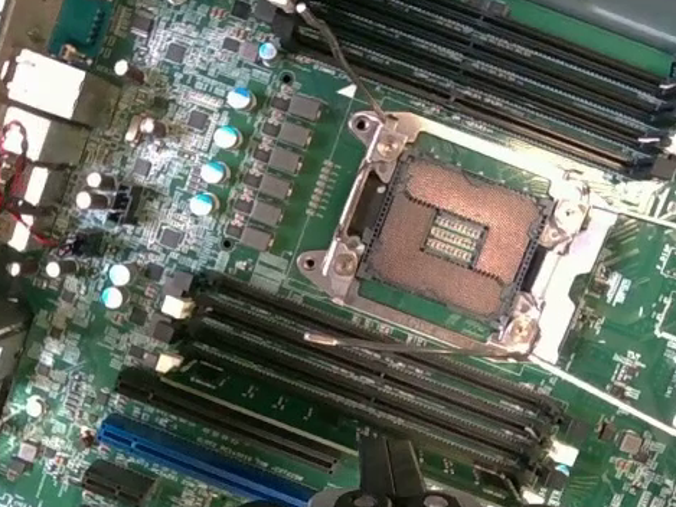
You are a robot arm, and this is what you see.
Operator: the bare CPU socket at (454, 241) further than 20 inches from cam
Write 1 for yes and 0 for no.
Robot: 0
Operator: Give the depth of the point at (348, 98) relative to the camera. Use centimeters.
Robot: Around 21.2 centimeters.
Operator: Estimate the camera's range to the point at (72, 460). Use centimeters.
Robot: Depth: 23.0 centimeters.
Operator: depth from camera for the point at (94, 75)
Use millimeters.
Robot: That's 193 millimeters.
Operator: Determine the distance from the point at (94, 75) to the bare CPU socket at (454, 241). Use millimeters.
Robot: Just about 142 millimeters.
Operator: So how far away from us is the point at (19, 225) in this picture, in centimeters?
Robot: Looks like 20.6 centimeters.
